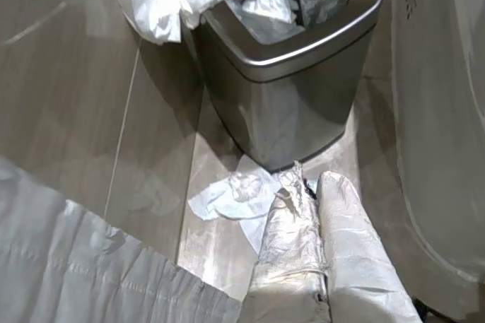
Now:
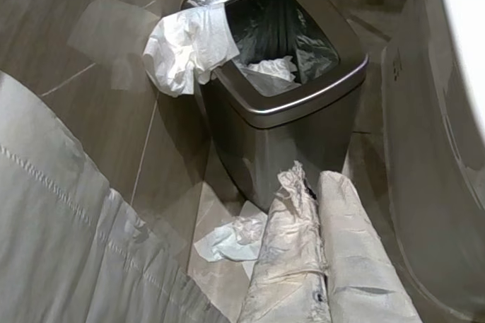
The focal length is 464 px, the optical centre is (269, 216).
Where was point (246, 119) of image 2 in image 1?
[241, 70]
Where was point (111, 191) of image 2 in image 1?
[67, 204]
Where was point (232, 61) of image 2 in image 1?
[225, 2]
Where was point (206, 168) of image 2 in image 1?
[199, 117]
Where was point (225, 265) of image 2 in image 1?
[222, 224]
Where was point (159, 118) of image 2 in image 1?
[143, 67]
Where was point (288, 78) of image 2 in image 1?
[288, 19]
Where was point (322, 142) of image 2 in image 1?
[326, 90]
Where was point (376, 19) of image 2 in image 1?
out of view
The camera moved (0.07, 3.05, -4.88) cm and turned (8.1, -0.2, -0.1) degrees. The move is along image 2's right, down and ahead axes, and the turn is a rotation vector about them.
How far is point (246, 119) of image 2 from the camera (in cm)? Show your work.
Same point in image 1: (241, 70)
Lens distortion: small
Without the rotation = (241, 70) rotated by (-8.1, 0.2, 0.1) degrees = (244, 139)
Shift in y = 139 - 119 = 20 px
Pixels from centre = 139 - 216 = -77 px
Depth = (focal length * move down - pixels from centre * move ahead) / shift = (464 * 3.05 - (-77) * (-4.88)) / 20 = (1415.2 - 375.76) / 20 = 1039.44 / 20 = 52.0 cm
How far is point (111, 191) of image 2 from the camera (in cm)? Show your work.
Same point in image 1: (67, 204)
Lens distortion: small
Without the rotation = (67, 204) rotated by (-8.1, 0.2, 0.1) degrees = (68, 269)
Shift in y = 269 - 191 = 78 px
Pixels from centre = 269 - 216 = 53 px
Depth = (focal length * move down - pixels from centre * move ahead) / shift = (464 * 3.05 - 53 * (-4.88)) / 78 = (1415.2 - (-258.64)) / 78 = 1673.84 / 78 = 21.5 cm
